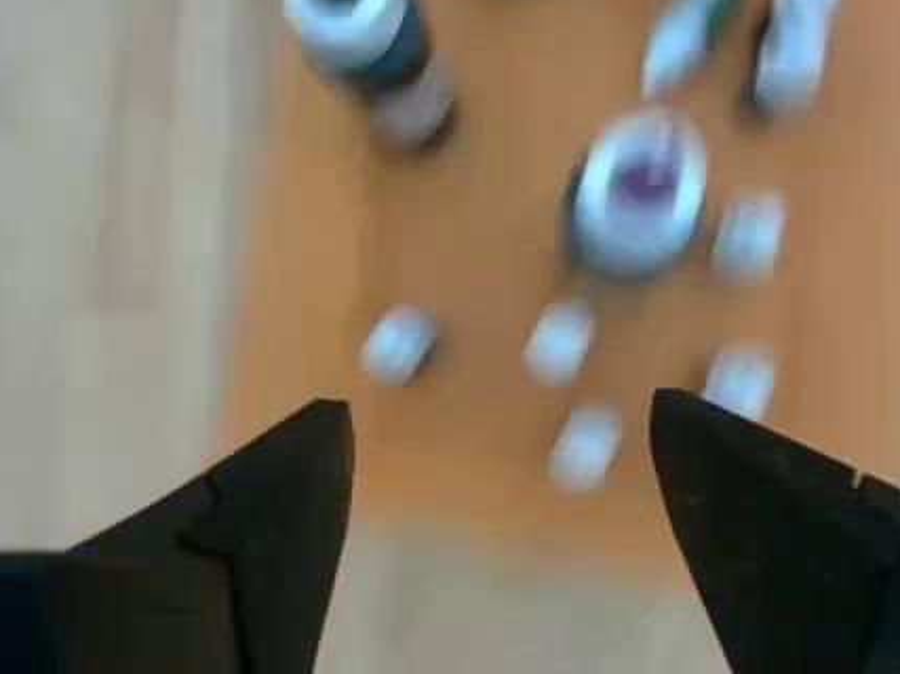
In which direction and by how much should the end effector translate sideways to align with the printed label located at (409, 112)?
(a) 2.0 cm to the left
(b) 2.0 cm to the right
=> (a)
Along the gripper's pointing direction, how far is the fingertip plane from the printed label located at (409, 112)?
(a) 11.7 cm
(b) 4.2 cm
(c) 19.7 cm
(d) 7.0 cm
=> (a)
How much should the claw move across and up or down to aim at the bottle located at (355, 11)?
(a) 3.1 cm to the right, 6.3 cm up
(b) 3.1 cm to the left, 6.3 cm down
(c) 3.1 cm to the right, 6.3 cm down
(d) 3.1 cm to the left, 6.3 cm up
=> (d)
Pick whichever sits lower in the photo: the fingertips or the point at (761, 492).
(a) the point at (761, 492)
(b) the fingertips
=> (a)
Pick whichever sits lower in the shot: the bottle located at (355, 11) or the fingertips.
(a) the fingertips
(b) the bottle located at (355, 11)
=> (a)
